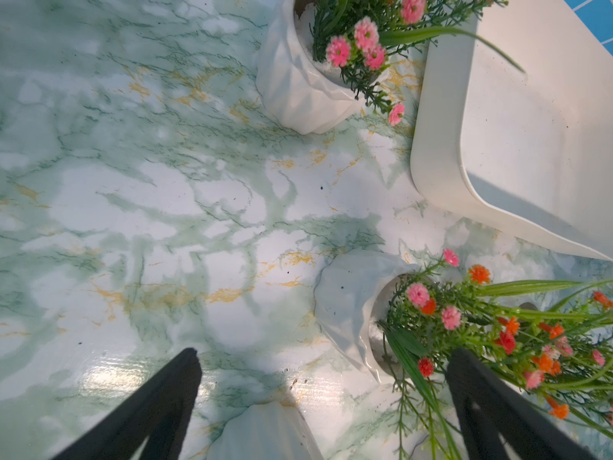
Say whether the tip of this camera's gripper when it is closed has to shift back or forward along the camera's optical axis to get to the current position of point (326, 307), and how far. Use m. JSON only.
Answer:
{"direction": "forward", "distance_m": 0.120}

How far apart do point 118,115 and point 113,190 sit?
0.167 feet

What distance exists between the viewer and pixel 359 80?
0.501ft

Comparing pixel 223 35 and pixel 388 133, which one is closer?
pixel 223 35

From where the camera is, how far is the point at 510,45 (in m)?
0.330

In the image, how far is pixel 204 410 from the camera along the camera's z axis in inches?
8.56

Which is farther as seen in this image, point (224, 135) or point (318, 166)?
point (318, 166)

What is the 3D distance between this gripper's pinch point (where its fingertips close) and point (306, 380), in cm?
17.5

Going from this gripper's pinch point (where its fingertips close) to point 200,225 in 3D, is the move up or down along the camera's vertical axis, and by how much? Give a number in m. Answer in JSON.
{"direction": "up", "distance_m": 0.050}

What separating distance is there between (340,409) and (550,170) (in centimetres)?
46.7

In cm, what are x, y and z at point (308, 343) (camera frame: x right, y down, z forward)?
(0.3, 10.0, 24.9)

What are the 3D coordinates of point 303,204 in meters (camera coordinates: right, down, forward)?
(-0.002, -0.024, 0.243)

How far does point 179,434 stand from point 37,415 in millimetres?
166

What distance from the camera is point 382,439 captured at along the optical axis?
0.284m

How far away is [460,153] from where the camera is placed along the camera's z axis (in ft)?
0.680

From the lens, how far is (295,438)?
0.201m

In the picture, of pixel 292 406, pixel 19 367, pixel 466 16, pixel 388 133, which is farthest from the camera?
pixel 388 133

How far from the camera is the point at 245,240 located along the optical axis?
225mm

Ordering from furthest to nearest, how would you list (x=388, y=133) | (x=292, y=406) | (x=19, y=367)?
(x=388, y=133)
(x=292, y=406)
(x=19, y=367)

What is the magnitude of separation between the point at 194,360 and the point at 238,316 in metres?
0.129

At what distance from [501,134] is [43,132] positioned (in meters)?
0.490

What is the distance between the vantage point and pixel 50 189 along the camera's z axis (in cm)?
17.8

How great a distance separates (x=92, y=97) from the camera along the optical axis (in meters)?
0.184

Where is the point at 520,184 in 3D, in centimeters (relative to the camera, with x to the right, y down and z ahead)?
(32.1, -6.4, 36.7)

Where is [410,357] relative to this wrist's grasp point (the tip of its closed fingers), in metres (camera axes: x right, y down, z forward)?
(0.057, 0.025, 0.057)

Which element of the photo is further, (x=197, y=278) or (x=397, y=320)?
(x=197, y=278)

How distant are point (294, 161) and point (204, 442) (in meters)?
0.231
